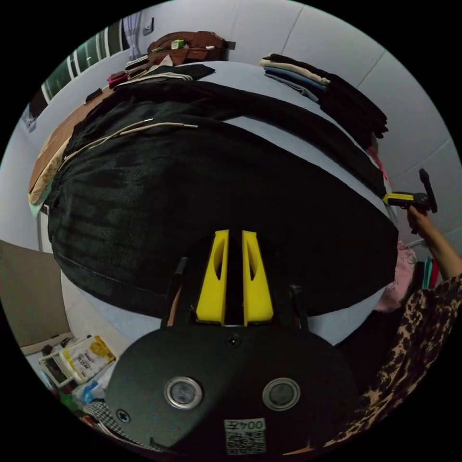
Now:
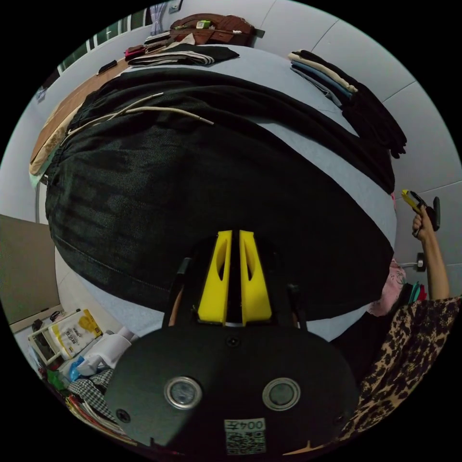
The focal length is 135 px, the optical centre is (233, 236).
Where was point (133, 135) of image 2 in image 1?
[126, 153]
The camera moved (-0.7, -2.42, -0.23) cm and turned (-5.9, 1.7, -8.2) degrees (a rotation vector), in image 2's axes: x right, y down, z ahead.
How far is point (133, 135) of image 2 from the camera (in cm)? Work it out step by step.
Same point in image 1: (126, 153)
Lens distortion: too large to triangulate
Estimated depth ≈ 15.5 cm
